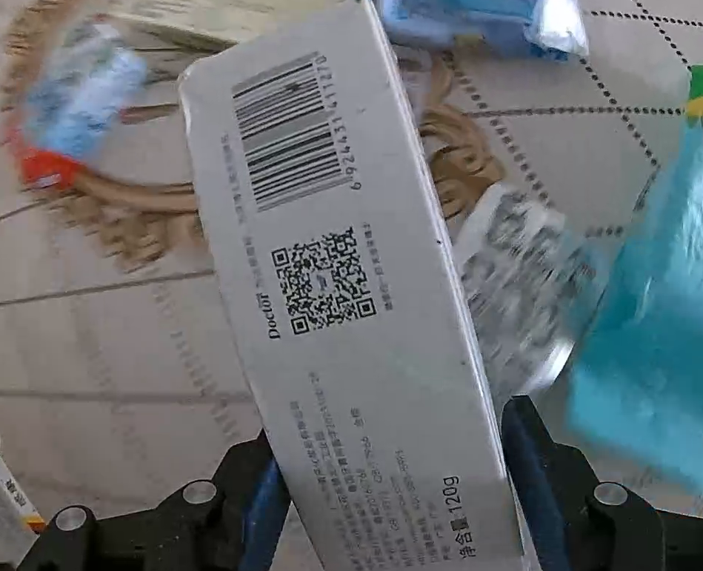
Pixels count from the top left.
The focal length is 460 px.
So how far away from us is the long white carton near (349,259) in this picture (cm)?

8.4

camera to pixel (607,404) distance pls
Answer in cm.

14.4

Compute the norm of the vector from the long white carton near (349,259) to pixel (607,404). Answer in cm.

12.0

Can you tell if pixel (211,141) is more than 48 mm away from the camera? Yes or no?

Yes

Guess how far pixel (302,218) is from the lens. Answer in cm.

8.5

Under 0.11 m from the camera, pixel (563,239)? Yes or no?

No

